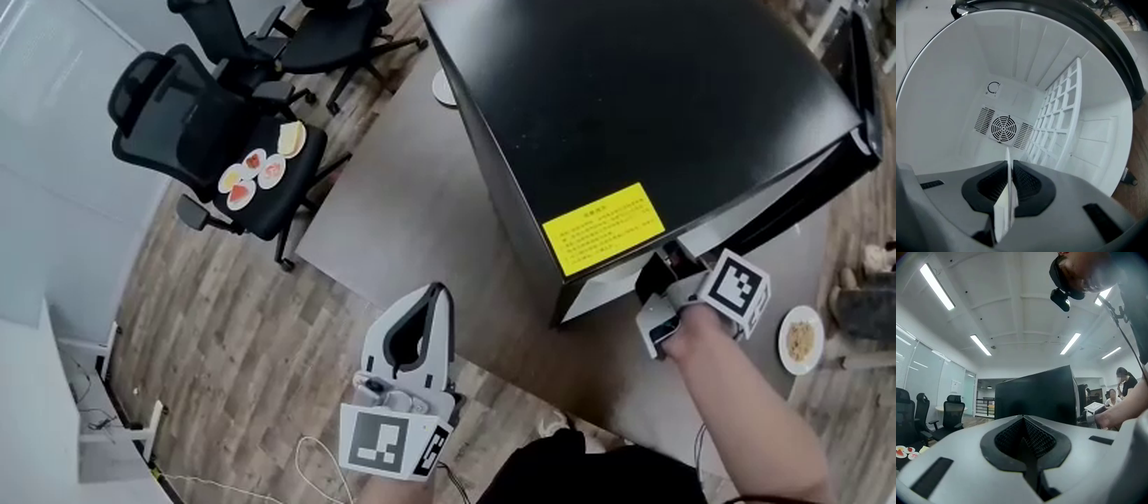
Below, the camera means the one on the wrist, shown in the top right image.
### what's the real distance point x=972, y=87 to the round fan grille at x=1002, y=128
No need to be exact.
In the real scene, point x=972, y=87 and the round fan grille at x=1002, y=128 are separated by 0.16 m, point to point.

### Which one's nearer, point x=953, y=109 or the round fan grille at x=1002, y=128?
Between point x=953, y=109 and the round fan grille at x=1002, y=128, the one more in the foreground is point x=953, y=109.

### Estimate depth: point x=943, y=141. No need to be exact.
The distance from the camera to point x=943, y=141 is 0.13 m.

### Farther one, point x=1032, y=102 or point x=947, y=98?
Of point x=1032, y=102 and point x=947, y=98, the one with the larger depth is point x=1032, y=102.

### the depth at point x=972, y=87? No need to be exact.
The range from the camera to point x=972, y=87 is 0.18 m.

